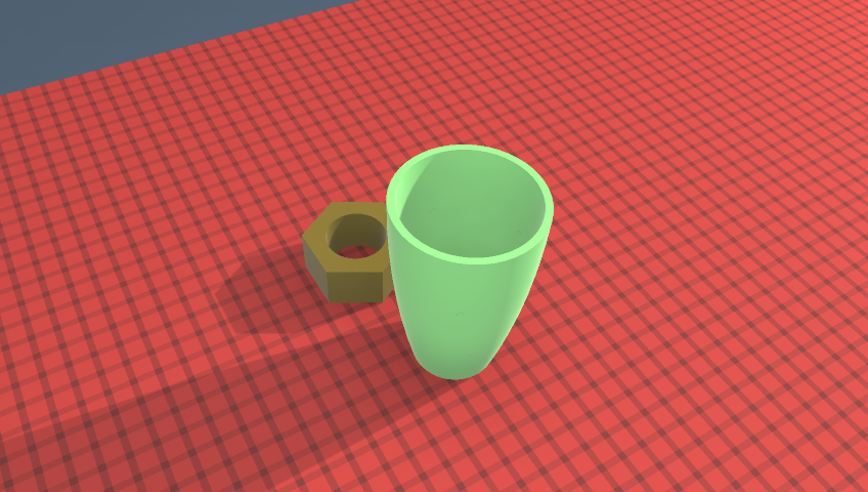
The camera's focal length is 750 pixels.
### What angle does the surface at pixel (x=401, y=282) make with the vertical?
5°.

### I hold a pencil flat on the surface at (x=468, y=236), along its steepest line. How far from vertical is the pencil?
7°.

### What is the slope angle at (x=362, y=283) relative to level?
90°.

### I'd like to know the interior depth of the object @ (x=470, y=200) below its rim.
7.4 cm.

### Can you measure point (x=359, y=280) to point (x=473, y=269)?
8.8 cm.

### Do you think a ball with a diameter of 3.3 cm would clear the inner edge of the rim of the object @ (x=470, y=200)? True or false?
True.

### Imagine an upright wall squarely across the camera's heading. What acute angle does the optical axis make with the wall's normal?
49°.

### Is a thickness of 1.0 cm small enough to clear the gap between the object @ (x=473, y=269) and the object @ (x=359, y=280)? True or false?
True.

